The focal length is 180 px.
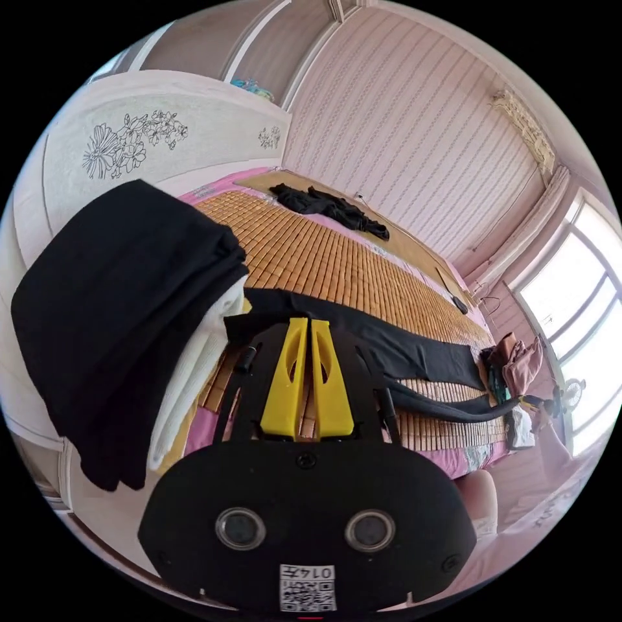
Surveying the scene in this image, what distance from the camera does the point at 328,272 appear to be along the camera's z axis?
624mm

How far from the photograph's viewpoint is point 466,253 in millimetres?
1755

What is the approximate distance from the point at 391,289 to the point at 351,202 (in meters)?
1.218

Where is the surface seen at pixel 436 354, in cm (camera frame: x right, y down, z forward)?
(48.1, 14.6, 61.2)

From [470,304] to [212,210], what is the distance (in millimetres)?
1961

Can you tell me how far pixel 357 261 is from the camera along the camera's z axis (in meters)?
0.763

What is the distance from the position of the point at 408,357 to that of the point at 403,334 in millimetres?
87

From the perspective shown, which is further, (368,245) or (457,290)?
(457,290)

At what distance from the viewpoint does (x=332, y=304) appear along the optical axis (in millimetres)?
516

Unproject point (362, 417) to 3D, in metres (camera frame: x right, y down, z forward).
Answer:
(0.019, 0.039, 0.064)

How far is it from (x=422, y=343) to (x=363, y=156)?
182.3 cm

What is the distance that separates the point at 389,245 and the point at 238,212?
0.964 m

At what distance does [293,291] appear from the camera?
502mm

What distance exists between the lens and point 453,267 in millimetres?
1789

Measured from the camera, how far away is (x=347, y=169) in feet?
4.793

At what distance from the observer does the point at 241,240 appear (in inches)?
21.72

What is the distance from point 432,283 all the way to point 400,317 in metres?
0.661

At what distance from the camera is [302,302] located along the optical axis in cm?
47.0

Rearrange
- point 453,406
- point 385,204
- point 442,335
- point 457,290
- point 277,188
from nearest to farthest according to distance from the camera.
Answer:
point 453,406 < point 442,335 < point 277,188 < point 457,290 < point 385,204

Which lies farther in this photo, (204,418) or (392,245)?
(392,245)

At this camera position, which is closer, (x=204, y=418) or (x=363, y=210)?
(x=204, y=418)

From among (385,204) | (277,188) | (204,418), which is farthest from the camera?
(385,204)

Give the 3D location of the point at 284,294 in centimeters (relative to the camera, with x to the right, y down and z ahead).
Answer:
(-7.6, -5.9, 46.3)
